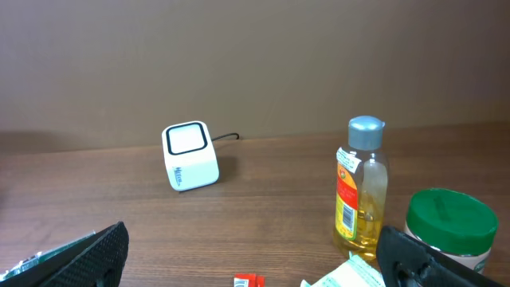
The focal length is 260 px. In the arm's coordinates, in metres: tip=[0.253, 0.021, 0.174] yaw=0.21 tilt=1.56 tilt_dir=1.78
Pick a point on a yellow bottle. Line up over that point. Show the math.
Yellow bottle: at (362, 171)
Spot straight below the gripper: below the image
Gap right in the image ≈ 0.103 m
Gap up in the image ≈ 0.152 m
Image right, in the arm's axes = (cos(yaw), sin(yaw)) = (cos(0.21), sin(0.21)) = (0.978, 0.208)
Image up, in the arm's axes = (-sin(yaw), cos(yaw)) = (-0.208, 0.978)
Move = gap right × image right + gap up × image up = 0.103 × (0.978, 0.208) + 0.152 × (-0.208, 0.978) = (0.069, 0.170) m
Goal = tip + move = (0.253, 0.021) + (0.069, 0.170) = (0.322, 0.191) m
Length of the move = √(0.069² + 0.170²) = 0.183 m
Already lined up (within 0.02 m)? 0.183 ≥ 0.02, so no
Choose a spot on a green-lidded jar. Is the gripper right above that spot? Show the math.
Green-lidded jar: at (450, 220)
Spot straight below the gripper: below the image
Gap right in the image ≈ 0.158 m
Gap up in the image ≈ 0.096 m
Image right, in the arm's axes = (cos(yaw), sin(yaw)) = (cos(0.21), sin(0.21)) = (0.978, 0.208)
Image up, in the arm's axes = (-sin(yaw), cos(yaw)) = (-0.208, 0.978)
Move = gap right × image right + gap up × image up = 0.158 × (0.978, 0.208) + 0.096 × (-0.208, 0.978) = (0.135, 0.127) m
Goal = tip + move = (0.253, 0.021) + (0.135, 0.127) = (0.388, 0.148) m
Length of the move = √(0.135² + 0.127²) = 0.185 m
Lined up (within 0.02 m)? 0.185 ≥ 0.02, so no
